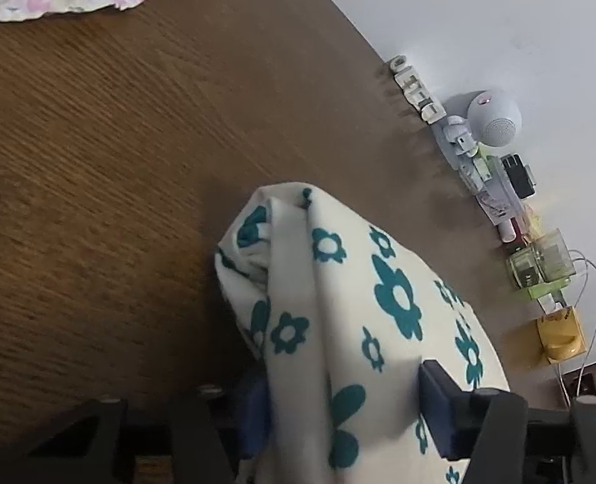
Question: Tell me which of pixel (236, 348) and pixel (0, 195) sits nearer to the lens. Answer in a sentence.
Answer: It looks like pixel (0, 195) is nearer.

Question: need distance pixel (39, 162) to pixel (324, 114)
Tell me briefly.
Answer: Close to 243 millimeters.

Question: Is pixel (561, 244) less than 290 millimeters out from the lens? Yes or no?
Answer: no

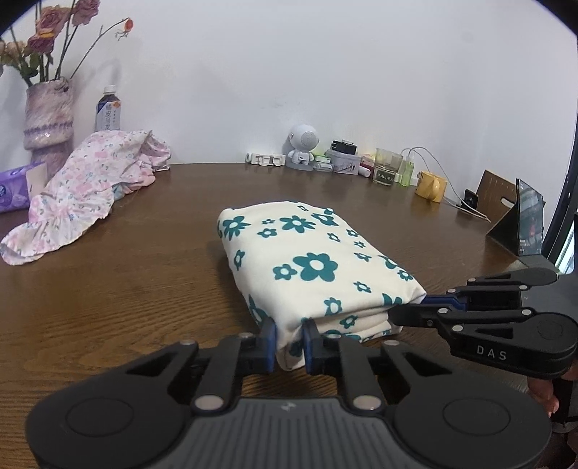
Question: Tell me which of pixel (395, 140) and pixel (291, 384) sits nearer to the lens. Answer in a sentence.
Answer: It looks like pixel (291, 384) is nearer.

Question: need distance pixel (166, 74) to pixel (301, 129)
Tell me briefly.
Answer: Close to 401 millimeters.

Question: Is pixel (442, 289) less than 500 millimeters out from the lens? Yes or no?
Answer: yes

